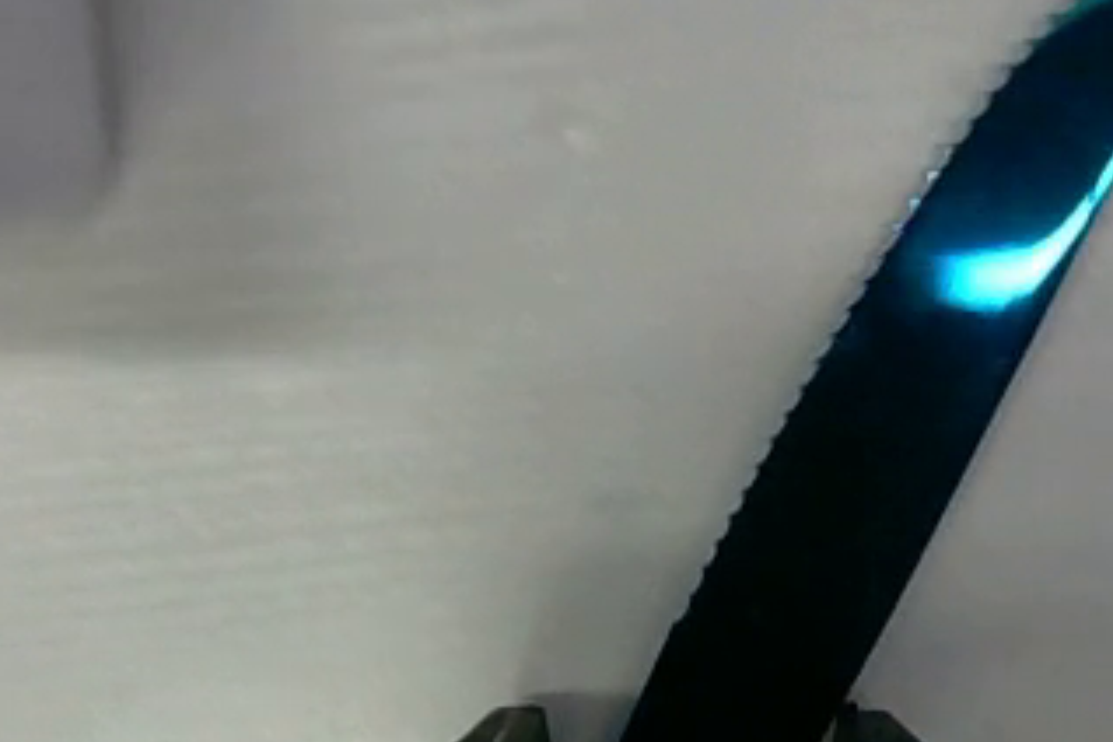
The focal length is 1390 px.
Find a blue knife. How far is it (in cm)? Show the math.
Position in the image: (855, 481)
Opposite edges: (721, 541), (882, 626)
Size in pixels = √((882 − 721)² + (626 − 541)²) = 182 px
Actual size ≈ 1.9 cm
Distance = focal length × actual size / size in pixels = 1390 × 1.9 / 182 = 14.5 cm
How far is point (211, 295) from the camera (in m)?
0.140
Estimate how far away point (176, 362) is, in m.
0.142
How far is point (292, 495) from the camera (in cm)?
14.5
